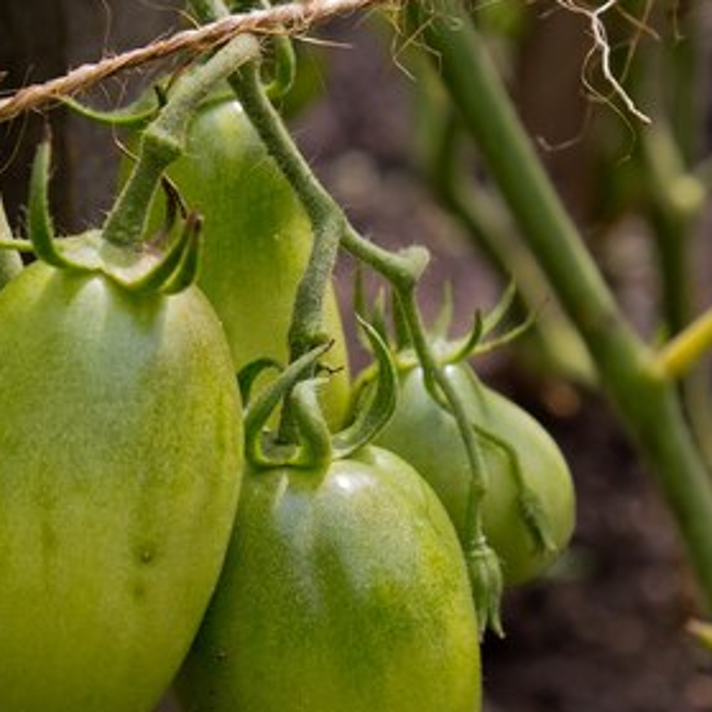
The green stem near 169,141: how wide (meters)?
The green stem near 169,141: about 0.006 m.
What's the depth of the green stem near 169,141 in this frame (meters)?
0.505 m, roughly.
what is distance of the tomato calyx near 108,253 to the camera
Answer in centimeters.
The tomato calyx near 108,253 sits about 51.4 cm away.
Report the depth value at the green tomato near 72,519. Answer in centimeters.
Looks like 50.5 cm.
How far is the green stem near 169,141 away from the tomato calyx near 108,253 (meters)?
Around 0.020 m.
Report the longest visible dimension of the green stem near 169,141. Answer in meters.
0.037 m end to end.
